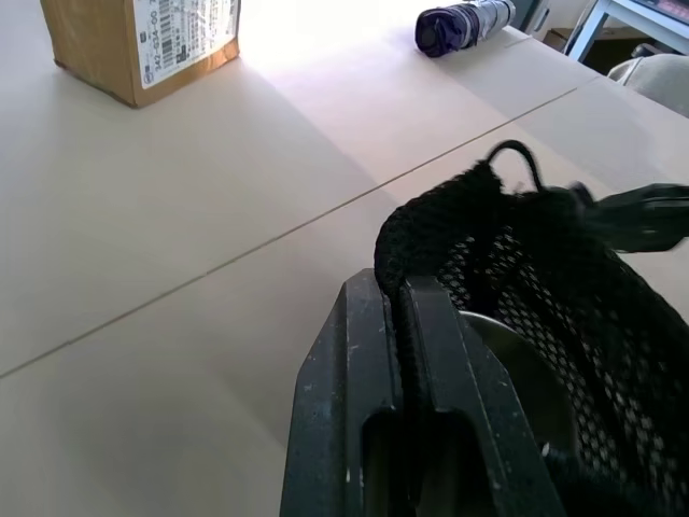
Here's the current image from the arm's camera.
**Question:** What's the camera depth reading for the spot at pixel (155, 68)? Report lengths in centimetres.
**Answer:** Approximately 27.7 centimetres

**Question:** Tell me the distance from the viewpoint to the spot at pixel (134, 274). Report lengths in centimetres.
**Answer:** Approximately 20.2 centimetres

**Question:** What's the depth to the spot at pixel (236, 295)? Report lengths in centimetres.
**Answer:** Approximately 20.9 centimetres

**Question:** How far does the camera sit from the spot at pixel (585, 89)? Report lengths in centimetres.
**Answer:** Approximately 50.6 centimetres

